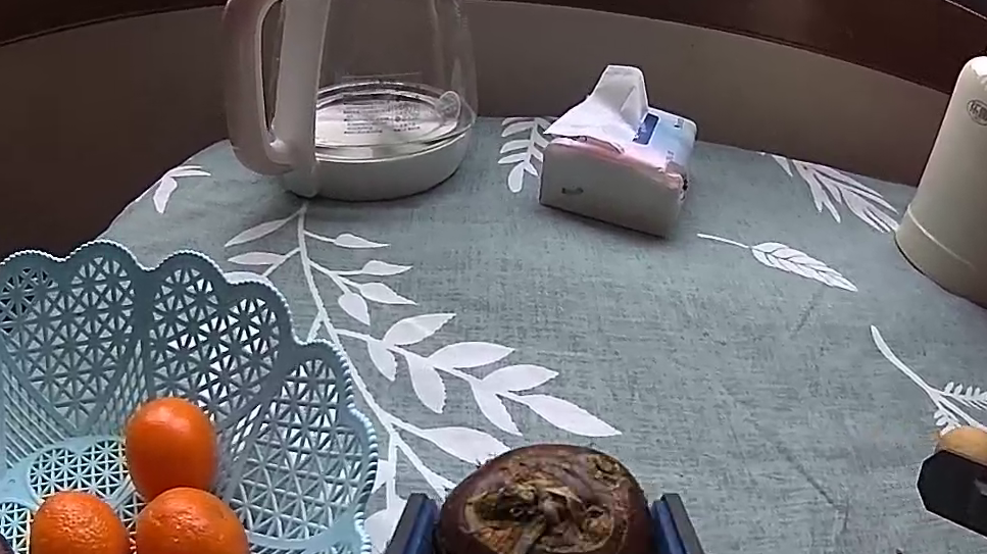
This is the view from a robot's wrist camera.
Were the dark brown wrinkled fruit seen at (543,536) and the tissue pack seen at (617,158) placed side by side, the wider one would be the tissue pack.
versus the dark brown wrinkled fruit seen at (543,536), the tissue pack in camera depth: farther
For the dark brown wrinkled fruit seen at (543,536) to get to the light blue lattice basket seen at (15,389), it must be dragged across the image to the left.
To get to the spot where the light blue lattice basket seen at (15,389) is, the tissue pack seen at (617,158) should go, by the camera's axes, 26.5 centimetres to the left, 14.0 centimetres down and 19.4 centimetres back.
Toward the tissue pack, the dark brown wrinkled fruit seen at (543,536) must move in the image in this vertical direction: up.
